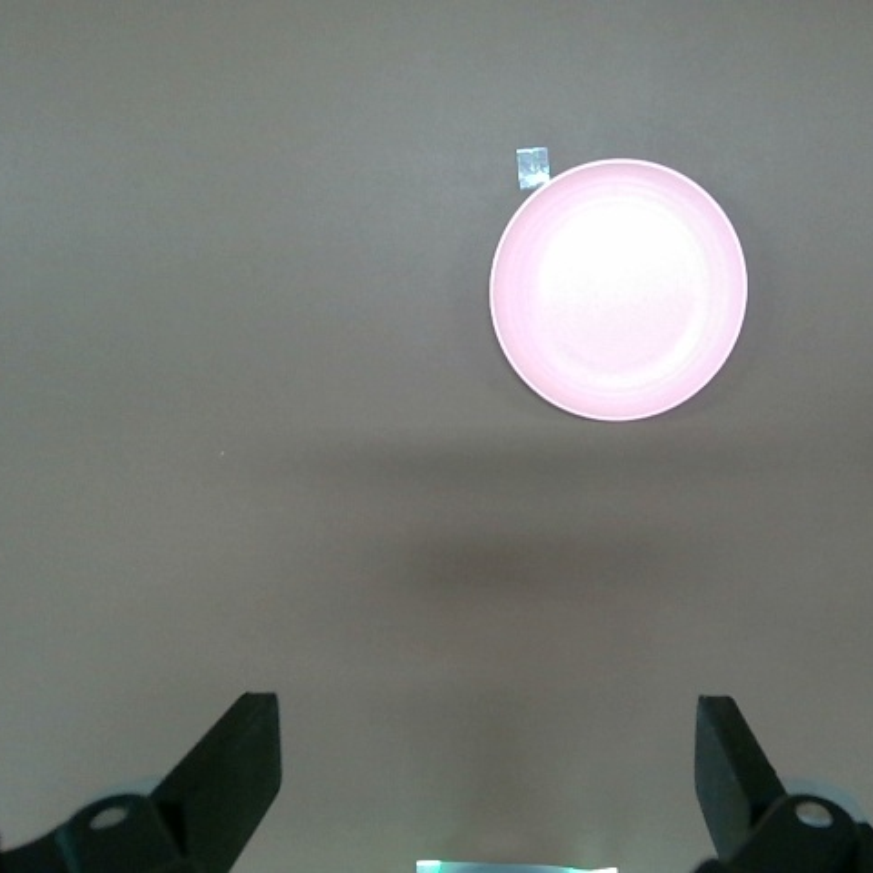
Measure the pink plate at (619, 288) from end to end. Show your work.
Physical span ≈ 19.9 cm
Edge pixels: (604, 420), (631, 161)
Span in the image = √((631 - 604)² + (420 - 161)²) = 260 px
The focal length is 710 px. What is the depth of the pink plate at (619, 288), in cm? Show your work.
Depth = focal length · physical span / span in the image = 710 · 19.9 / 260 = 54.3 cm
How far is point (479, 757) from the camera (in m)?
0.652
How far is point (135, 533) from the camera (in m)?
0.609
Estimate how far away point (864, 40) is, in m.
0.524
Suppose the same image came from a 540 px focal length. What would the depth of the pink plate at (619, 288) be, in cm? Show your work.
Depth = focal length · physical span / span in the image = 540 · 19.9 / 260 = 41.3 cm
